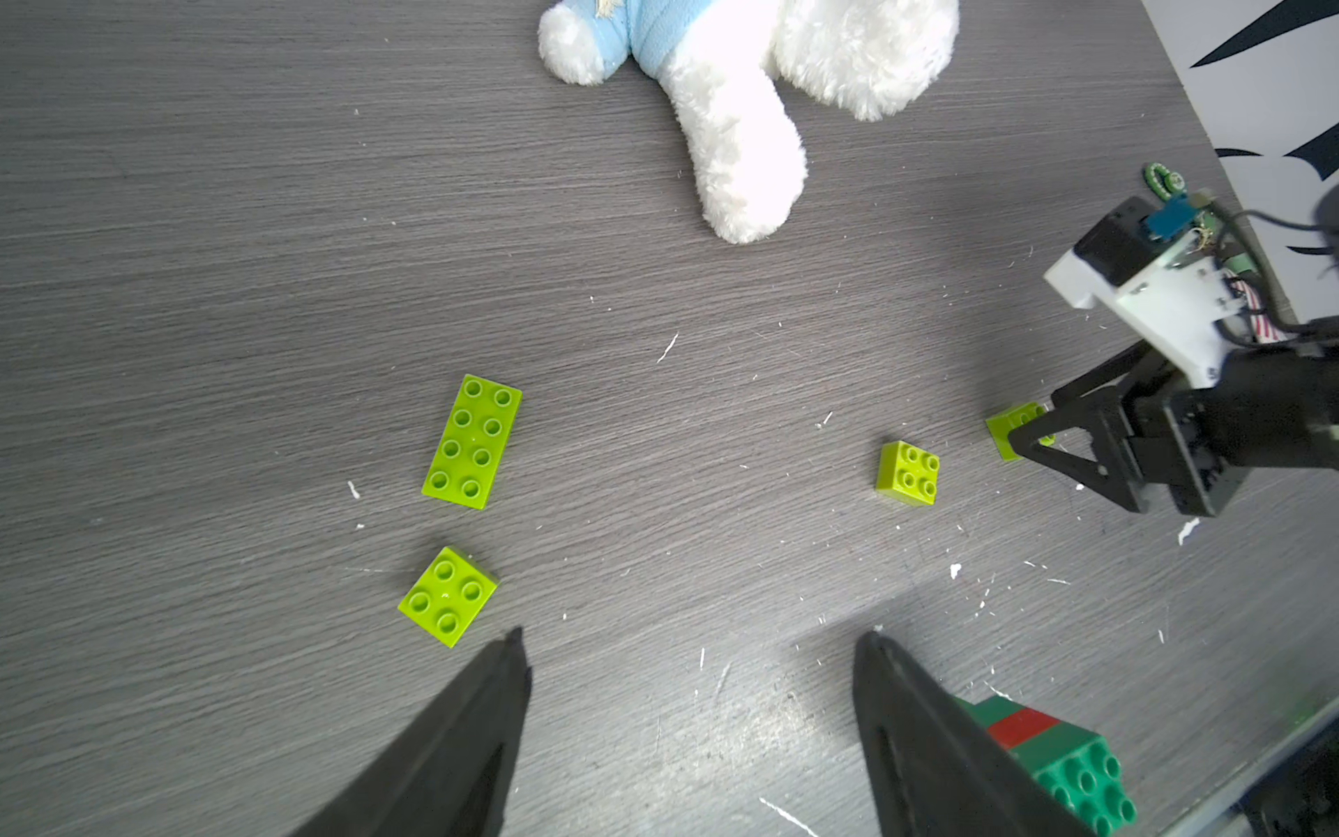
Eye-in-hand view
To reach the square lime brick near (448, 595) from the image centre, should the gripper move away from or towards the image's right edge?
Away from.
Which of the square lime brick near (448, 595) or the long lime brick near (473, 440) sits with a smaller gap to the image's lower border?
The square lime brick.
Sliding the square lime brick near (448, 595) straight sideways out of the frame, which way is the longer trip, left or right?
Right.
